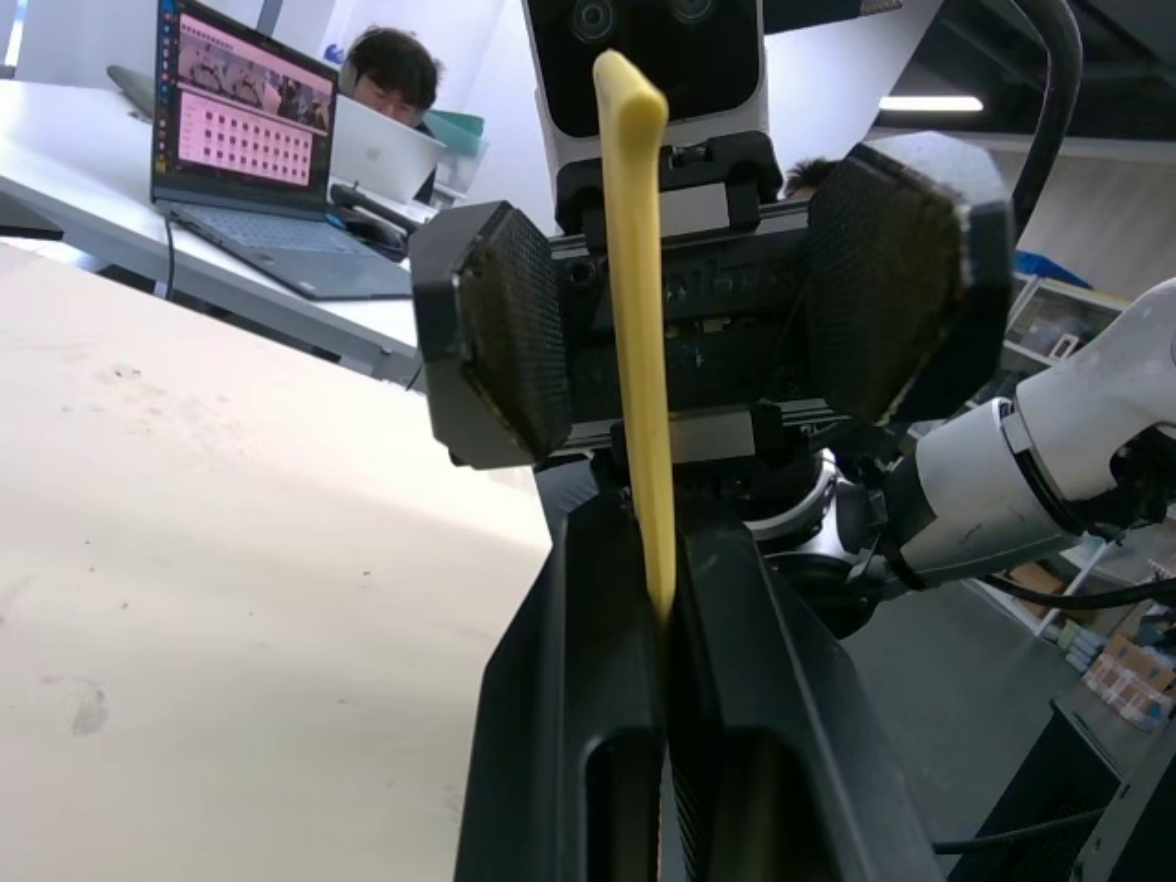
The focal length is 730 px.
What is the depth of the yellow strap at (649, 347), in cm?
6.6
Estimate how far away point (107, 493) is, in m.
0.336
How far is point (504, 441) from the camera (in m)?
0.084
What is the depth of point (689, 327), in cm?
12.7
